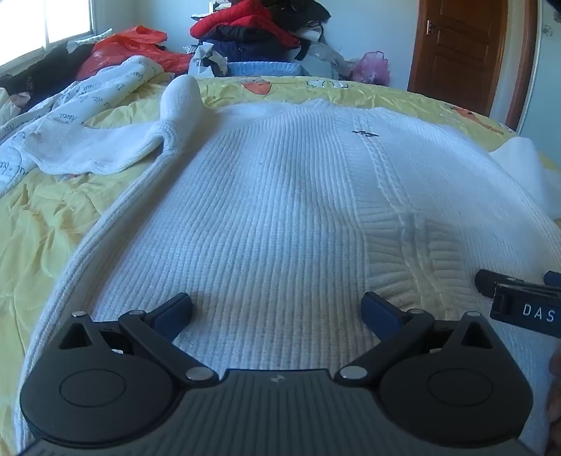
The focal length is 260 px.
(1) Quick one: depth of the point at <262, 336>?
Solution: 0.127 metres
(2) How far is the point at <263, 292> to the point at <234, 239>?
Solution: 0.046 metres
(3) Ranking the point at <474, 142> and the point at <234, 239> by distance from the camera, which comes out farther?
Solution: The point at <474, 142>
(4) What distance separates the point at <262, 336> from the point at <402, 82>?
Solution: 2.412 metres
